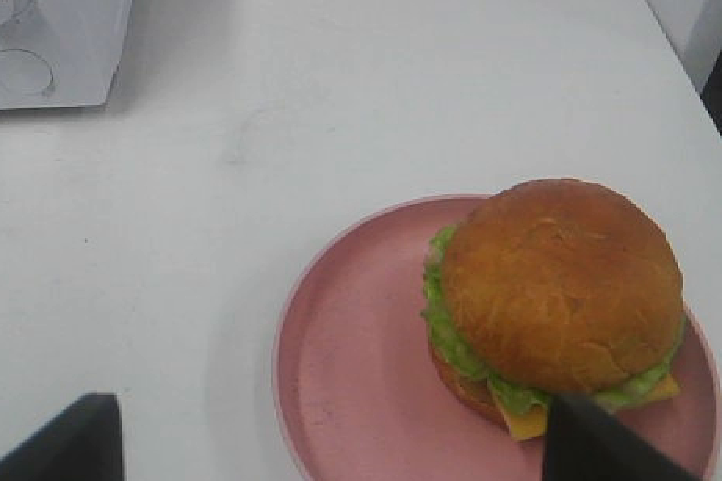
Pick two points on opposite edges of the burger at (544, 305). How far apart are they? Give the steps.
Physical span ~ 10.7 cm
Edges: (429, 341), (676, 266)
Span in the image = sqrt((676 - 429)**2 + (341 - 266)**2) = 258 px
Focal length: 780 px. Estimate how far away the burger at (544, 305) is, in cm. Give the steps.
Distance from the camera = focal length * physical span / span in the image = 780 * 10.7 / 258 = 32.3 cm
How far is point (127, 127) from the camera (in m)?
0.519
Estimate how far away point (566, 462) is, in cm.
11.1
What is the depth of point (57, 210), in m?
0.474
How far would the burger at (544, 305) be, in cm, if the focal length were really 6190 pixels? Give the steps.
Distance from the camera = focal length * physical span / span in the image = 6190 * 10.7 / 258 = 256.7 cm
